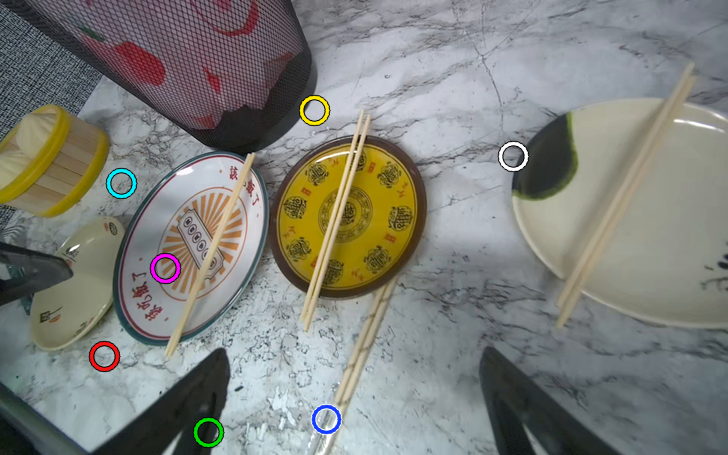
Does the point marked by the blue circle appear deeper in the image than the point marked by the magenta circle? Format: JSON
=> {"result": false}
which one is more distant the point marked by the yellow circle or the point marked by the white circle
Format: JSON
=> {"result": "point marked by the yellow circle"}
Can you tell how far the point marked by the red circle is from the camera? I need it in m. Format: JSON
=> {"result_m": 0.280}
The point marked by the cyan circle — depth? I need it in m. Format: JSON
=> {"result_m": 0.393}
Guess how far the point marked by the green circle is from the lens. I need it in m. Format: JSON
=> {"result_m": 0.084}
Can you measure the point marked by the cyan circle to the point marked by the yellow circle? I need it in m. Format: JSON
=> {"result_m": 0.328}
